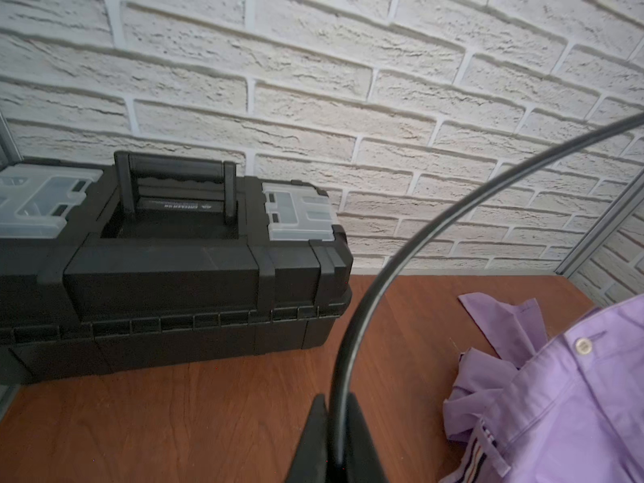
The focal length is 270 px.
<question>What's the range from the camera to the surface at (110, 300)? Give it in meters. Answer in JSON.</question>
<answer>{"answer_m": 0.276}</answer>
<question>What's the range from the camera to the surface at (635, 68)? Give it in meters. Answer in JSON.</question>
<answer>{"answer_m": 0.468}</answer>
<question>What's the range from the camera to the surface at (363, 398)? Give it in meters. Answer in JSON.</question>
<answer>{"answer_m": 0.382}</answer>
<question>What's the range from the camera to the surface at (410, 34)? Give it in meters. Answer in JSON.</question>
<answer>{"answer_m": 0.380}</answer>
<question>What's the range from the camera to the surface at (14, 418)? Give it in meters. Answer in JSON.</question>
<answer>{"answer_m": 0.307}</answer>
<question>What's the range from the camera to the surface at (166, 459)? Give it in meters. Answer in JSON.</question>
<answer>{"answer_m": 0.301}</answer>
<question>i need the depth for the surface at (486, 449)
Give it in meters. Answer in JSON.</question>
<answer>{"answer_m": 0.224}</answer>
